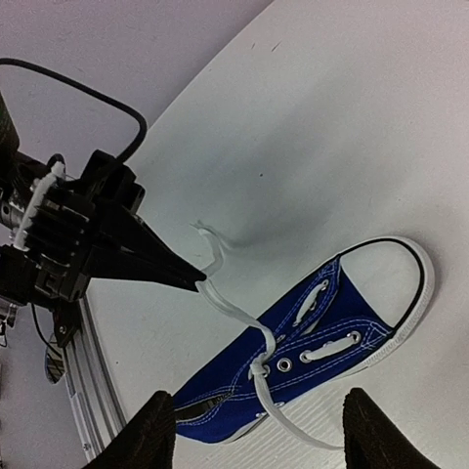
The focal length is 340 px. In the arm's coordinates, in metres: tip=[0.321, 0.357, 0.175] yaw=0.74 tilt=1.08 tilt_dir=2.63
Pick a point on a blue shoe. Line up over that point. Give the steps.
Blue shoe: pixel (355, 310)
Going straight down, the gripper lands at: (379, 402)
Gap right in the picture: about -0.001 m
Gap up in the picture: about 0.064 m
Picture right, in the arm's axes = (cos(yaw), sin(yaw)) = (cos(0.74), sin(0.74)) = (0.738, 0.674)
Picture up, in the arm's axes = (-sin(yaw), cos(yaw)) = (-0.674, 0.738)
Move = gap right * picture right + gap up * picture up = -0.001 * (0.738, 0.674) + 0.064 * (-0.674, 0.738) = (-0.044, 0.047) m
Target = tip + move = (0.321, 0.357) + (-0.044, 0.047) = (0.277, 0.404) m
Distance to move = sqrt((-0.044)^2 + 0.047^2) = 0.064 m
Lined up before moving (within 0.02 m)? 0.064 >= 0.02, so no
